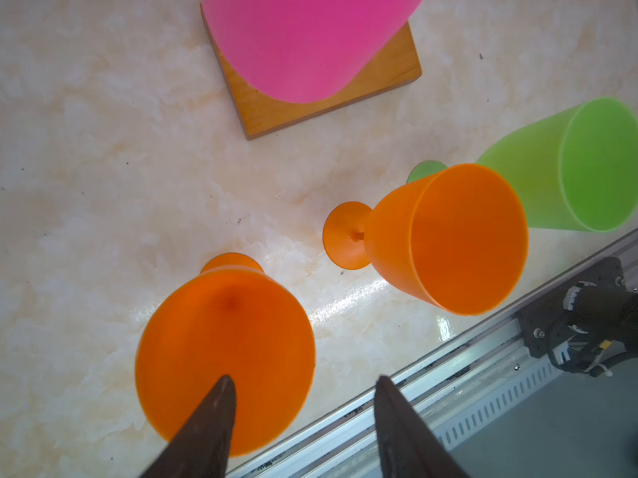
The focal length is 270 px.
Input: Along the viewing direction, how far away is the surface at (434, 340) (centimeters)? Round it. Don't use digits.
Output: Thirty-six centimetres
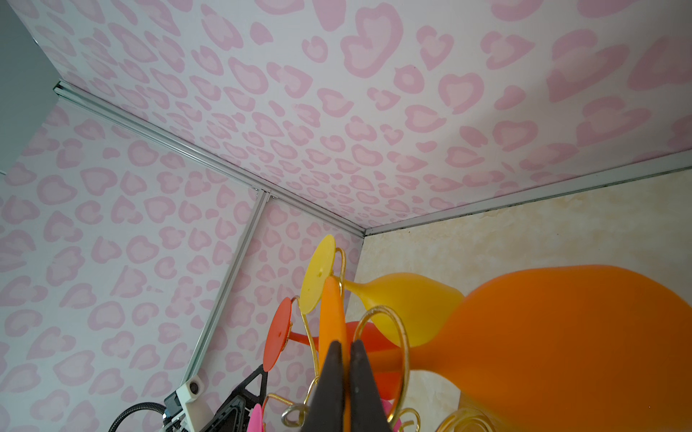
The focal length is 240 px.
Input: Along the viewing direction, how far away is the surface at (610, 89) (centimeters)? Round it. Don't use digits.
Output: Twenty-seven centimetres
